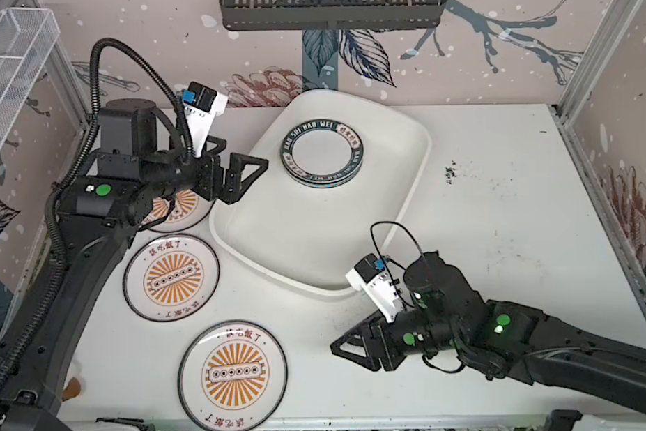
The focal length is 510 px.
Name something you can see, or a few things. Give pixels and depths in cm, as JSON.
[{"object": "green rim plate", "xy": [316, 153], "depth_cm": 112.2}]
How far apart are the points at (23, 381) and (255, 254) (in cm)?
59.2
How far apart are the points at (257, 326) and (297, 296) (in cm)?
9.2
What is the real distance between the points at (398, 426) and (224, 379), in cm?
29.1
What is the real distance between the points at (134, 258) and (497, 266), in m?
0.70
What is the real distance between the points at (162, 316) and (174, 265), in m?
0.10
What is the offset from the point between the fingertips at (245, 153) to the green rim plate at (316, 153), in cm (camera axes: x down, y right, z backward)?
-0.2, 11.9, -36.6
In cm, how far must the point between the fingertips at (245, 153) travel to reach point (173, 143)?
10.9
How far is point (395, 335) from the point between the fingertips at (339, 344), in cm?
11.0
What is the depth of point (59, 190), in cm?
56.2
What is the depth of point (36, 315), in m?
0.44
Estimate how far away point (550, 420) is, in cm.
69.4
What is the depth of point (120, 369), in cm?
84.9
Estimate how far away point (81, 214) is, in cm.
52.3
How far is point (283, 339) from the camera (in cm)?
88.6
